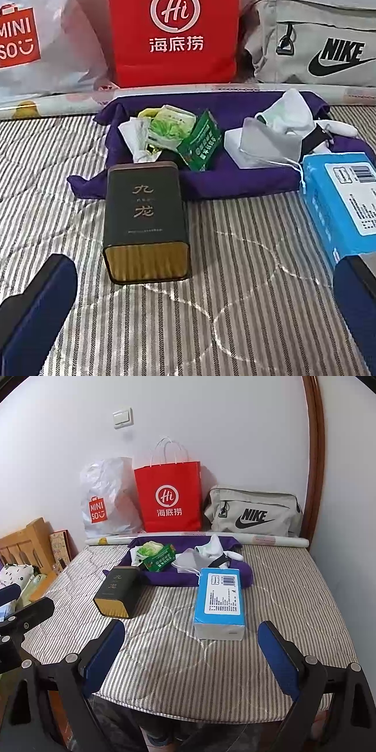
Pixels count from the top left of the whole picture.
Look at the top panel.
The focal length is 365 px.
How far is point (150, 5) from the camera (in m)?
0.578
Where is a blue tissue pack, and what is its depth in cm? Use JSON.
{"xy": [360, 212], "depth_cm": 35.4}
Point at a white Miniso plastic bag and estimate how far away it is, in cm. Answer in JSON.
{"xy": [28, 16], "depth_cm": 49.9}
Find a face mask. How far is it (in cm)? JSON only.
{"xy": [283, 123], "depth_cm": 52.5}
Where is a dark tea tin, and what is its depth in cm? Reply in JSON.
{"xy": [147, 223], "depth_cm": 33.2}
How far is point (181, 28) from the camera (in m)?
0.610
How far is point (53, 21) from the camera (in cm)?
51.3
